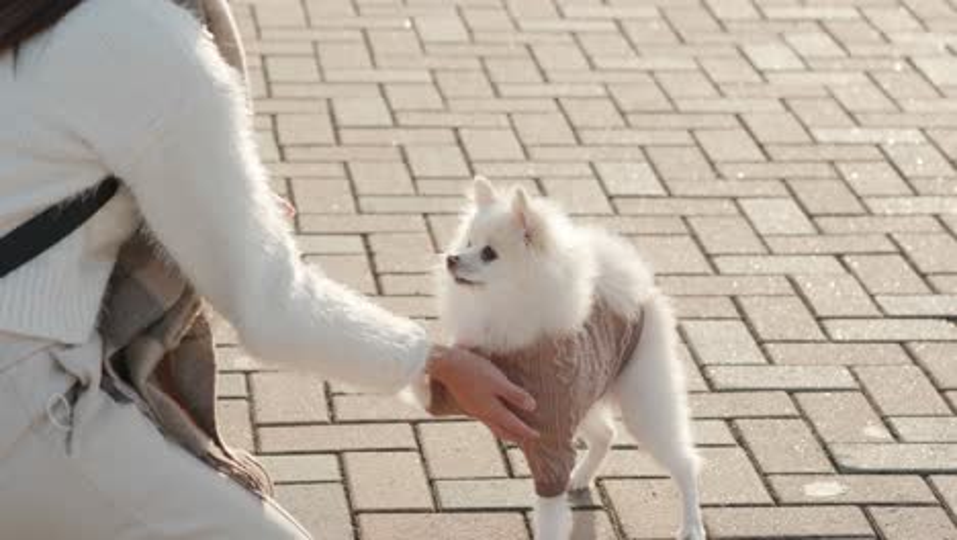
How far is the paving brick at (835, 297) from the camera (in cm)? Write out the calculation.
Opposite edges: (793, 277), (878, 312)
True size ≈ 26.6 cm
Size in pixels = √((878 - 793)² + (312 - 277)²) = 92 px
Focal length ≈ 1860 px
Distance from the camera = focal length × true size / size in pixels = 1860 × 26.6 / 92 = 537.8 cm
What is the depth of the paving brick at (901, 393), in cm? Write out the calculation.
Opposite edges: (853, 368), (949, 412)
True size ≈ 27.3 cm
Size in pixels = √((949 - 853)² + (412 - 368)²) = 106 px
Distance from the camera = focal length × true size / size in pixels = 1860 × 27.3 / 106 = 479.0 cm
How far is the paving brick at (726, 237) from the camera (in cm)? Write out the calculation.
Opposite edges: (688, 219), (763, 249)
True size ≈ 25.2 cm
Size in pixels = √((763 - 688)² + (249 - 219)²) = 81 px
Distance from the camera = focal length × true size / size in pixels = 1860 × 25.2 / 81 = 578.7 cm
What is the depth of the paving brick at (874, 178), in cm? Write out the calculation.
Opposite edges: (837, 165), (910, 193)
True size ≈ 26.5 cm
Size in pixels = √((910 - 837)² + (193 - 165)²) = 78 px
Distance from the camera = focal length × true size / size in pixels = 1860 × 26.5 / 78 = 631.9 cm
